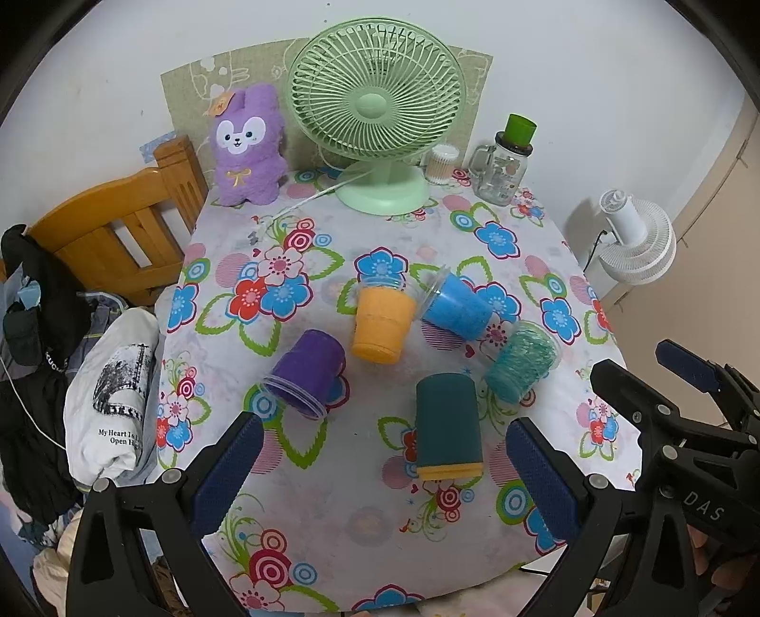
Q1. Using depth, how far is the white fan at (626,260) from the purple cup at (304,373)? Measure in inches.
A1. 33.8 in.

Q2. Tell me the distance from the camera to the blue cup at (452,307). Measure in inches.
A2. 12.8 in.

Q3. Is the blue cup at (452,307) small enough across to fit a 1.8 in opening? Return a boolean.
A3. False

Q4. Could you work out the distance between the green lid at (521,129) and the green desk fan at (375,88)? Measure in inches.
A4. 11.4 in.

